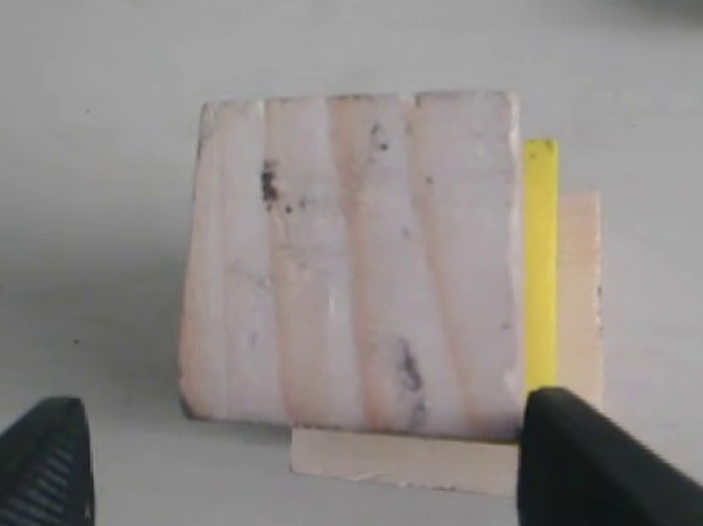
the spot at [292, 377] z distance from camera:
12.2 centimeters
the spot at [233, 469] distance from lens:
31.7 centimeters
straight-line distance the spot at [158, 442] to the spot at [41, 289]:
8.3 centimeters
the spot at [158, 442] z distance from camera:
32.5 centimeters
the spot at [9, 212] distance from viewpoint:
35.5 centimeters
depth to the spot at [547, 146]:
16.8 centimeters
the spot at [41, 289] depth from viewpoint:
34.6 centimeters
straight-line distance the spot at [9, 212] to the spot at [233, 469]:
14.9 centimeters
